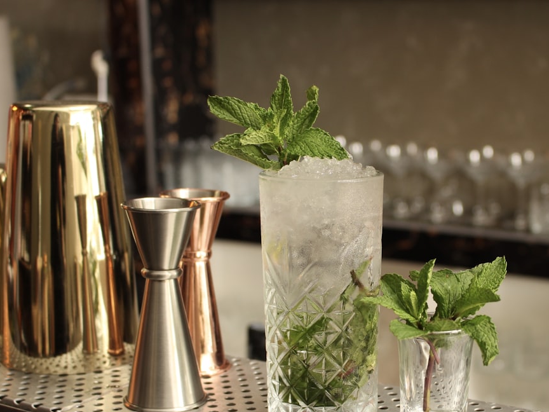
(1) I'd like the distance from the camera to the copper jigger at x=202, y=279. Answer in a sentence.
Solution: Relative to the camera, the copper jigger at x=202, y=279 sits at a depth of 0.811 metres.
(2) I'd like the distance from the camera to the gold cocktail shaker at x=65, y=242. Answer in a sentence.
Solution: Relative to the camera, the gold cocktail shaker at x=65, y=242 sits at a depth of 0.809 metres.
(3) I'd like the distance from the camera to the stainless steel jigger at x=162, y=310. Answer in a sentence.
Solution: Relative to the camera, the stainless steel jigger at x=162, y=310 sits at a depth of 0.757 metres.
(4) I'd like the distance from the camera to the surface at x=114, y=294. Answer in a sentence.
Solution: Relative to the camera, the surface at x=114, y=294 sits at a depth of 0.827 metres.
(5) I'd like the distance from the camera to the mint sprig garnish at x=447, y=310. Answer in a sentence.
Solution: Relative to the camera, the mint sprig garnish at x=447, y=310 sits at a depth of 0.692 metres.
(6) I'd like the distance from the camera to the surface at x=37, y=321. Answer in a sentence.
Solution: Relative to the camera, the surface at x=37, y=321 sits at a depth of 0.816 metres.
